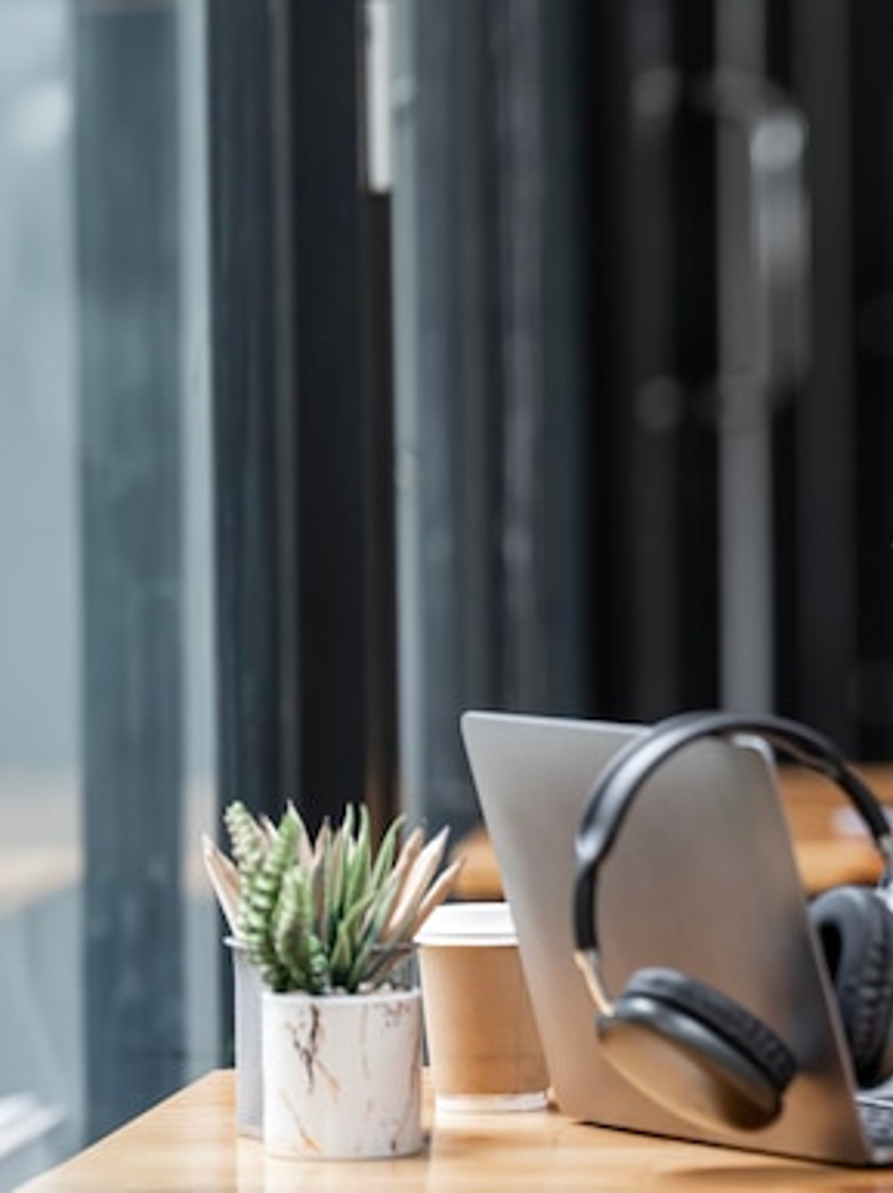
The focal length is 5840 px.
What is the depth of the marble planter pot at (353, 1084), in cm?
289.3
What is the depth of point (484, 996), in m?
3.057
